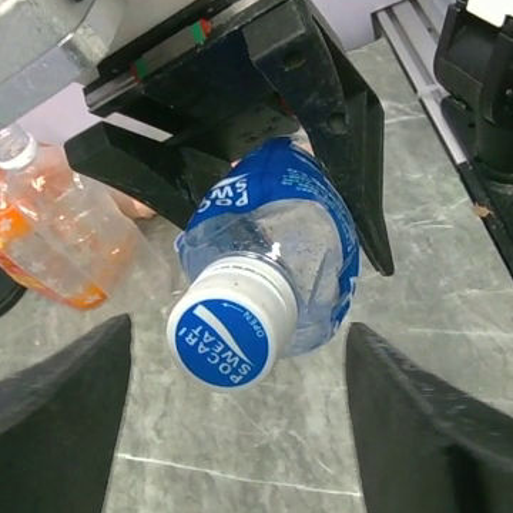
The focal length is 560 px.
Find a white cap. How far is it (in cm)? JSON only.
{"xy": [231, 325], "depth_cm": 13.8}
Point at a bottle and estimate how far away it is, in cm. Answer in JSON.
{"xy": [270, 247], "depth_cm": 17.0}
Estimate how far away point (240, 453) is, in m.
0.421
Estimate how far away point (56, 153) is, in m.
0.418
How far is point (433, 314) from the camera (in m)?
0.431
